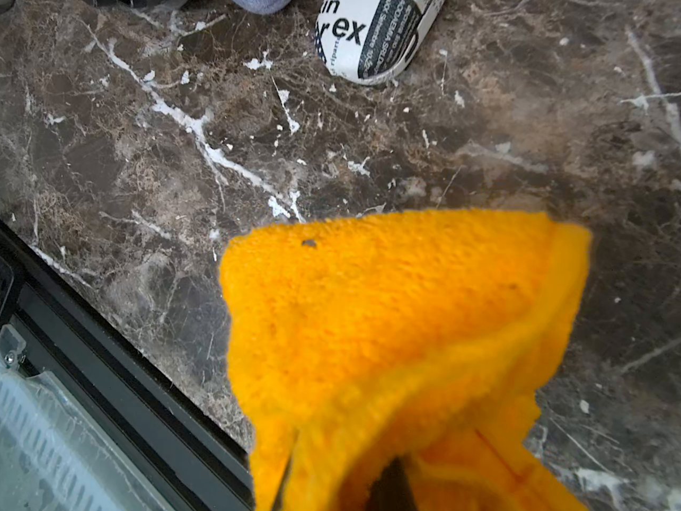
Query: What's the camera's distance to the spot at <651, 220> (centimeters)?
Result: 16.4 cm
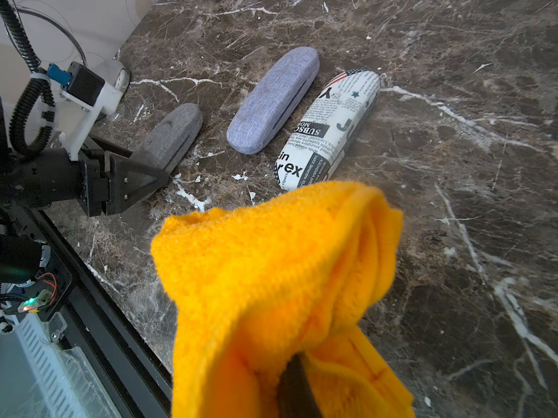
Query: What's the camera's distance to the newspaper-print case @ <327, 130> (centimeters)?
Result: 25.0 cm
